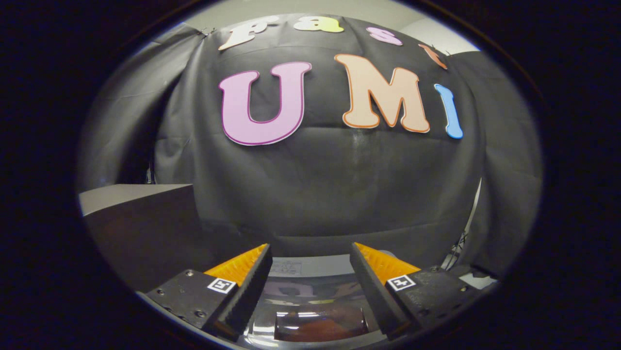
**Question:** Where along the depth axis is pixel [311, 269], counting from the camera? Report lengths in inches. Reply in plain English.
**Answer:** Pixel [311, 269] has a depth from the camera of 11 in.

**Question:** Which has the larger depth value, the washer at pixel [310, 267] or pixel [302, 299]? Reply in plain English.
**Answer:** When the washer at pixel [310, 267] and pixel [302, 299] are compared by camera distance, the farther is the washer at pixel [310, 267].

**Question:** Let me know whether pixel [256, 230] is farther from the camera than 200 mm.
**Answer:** yep

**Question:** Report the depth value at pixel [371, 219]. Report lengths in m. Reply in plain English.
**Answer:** The estimated depth of pixel [371, 219] from the camera is 0.48 m.

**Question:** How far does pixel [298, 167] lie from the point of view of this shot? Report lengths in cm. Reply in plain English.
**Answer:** The z-distance from the camera to pixel [298, 167] is 44 cm.

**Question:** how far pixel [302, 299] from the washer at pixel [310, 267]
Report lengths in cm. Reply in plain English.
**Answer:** Measured in 3D, the distance from pixel [302, 299] to the washer at pixel [310, 267] is 8 cm.

